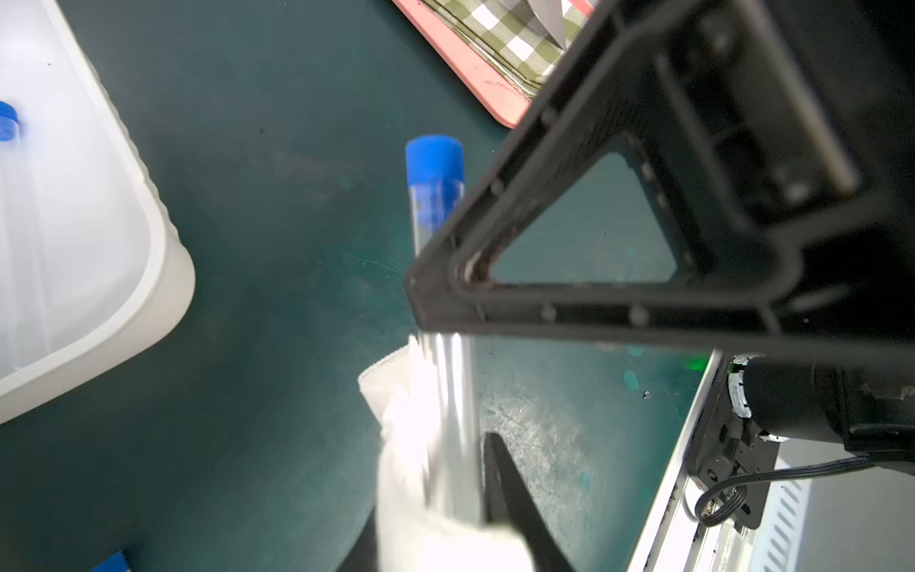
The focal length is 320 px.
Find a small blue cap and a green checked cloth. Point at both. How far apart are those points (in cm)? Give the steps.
Small blue cap: pixel (433, 151), depth ≈ 7.9 cm
Green checked cloth: pixel (500, 28), depth ≈ 34.1 cm
Offset in the image plane ≈ 22.4 cm
Depth offset = 34.1 − 7.9 = 26.2 cm
Straight-line distance = √(offset in the image plane² + depth offset²) = √(22.4² + 26.2²) = 34.5 cm
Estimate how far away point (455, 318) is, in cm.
7.6
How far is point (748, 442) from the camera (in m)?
0.272
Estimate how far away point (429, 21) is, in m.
0.317
